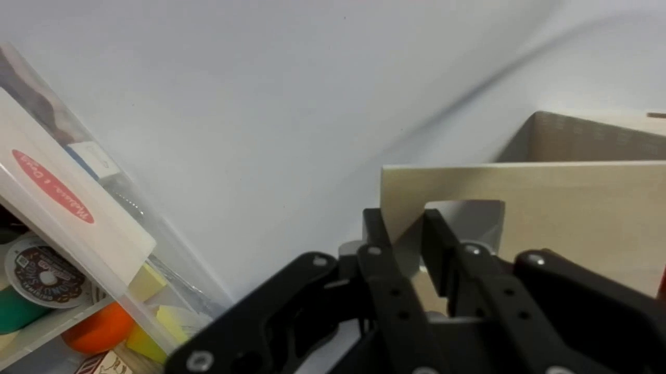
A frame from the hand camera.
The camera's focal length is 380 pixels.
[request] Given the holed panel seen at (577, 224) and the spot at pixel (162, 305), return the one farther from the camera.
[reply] the spot at pixel (162, 305)
